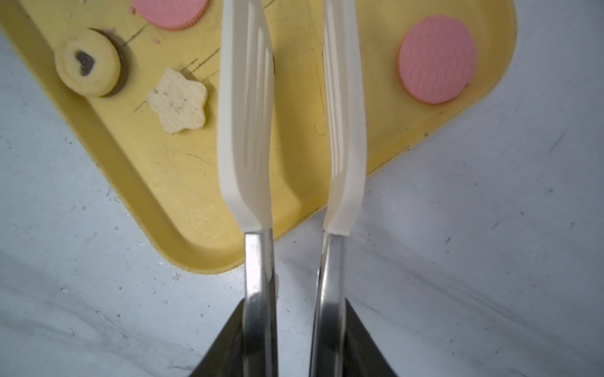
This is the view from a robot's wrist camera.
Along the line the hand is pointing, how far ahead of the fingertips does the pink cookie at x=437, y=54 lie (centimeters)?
About 7.6 centimeters, forward only.

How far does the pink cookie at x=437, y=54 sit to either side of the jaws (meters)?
Maybe 0.080 meters right.

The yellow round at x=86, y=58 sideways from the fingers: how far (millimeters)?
From here, 106 millimeters left.

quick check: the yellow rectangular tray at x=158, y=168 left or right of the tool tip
My answer: left.

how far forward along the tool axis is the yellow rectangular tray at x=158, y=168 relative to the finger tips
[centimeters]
5.1 centimeters along the approach axis.

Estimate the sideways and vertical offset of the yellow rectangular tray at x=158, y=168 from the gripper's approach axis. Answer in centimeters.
The gripper should go 7.9 centimeters left and 4.3 centimeters up.

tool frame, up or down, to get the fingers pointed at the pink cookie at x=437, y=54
In the tool frame, pointing straight at the pink cookie at x=437, y=54 requires the gripper to move up.

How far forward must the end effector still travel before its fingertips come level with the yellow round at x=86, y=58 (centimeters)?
The yellow round at x=86, y=58 is 6.0 centimeters ahead.

